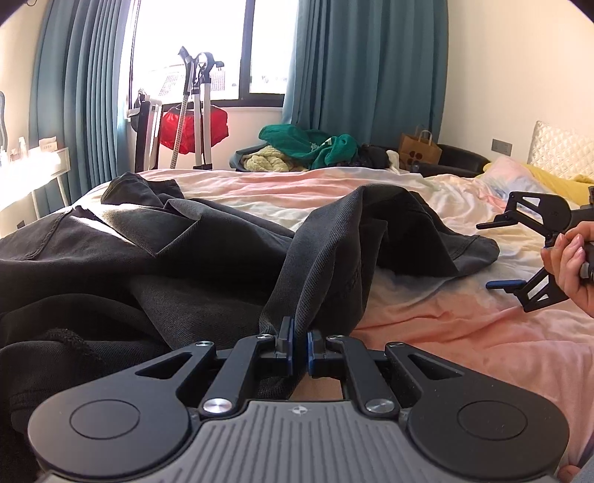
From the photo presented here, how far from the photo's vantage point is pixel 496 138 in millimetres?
1410

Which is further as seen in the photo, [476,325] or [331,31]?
[331,31]

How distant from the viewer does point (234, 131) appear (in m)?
1.701

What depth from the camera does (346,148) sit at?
1419 mm

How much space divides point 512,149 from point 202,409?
201.4 centimetres

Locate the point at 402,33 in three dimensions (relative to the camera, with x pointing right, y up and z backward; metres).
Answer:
(0.784, 1.730, -1.486)

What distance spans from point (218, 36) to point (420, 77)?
1.554 meters

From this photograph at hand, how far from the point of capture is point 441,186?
788 mm

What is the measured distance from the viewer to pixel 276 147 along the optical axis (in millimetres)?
1543

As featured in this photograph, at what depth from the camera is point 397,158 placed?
1553mm

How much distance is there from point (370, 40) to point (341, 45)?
24.5cm

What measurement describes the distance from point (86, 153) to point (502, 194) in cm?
234.5

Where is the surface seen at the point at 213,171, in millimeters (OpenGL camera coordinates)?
(-214, 215, -636)

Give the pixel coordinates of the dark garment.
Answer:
(208, 256)

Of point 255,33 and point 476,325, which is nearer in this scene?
point 476,325

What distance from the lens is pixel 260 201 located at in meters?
0.532

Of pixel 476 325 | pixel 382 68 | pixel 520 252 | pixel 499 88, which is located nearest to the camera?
pixel 476 325

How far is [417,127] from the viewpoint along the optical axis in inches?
68.31
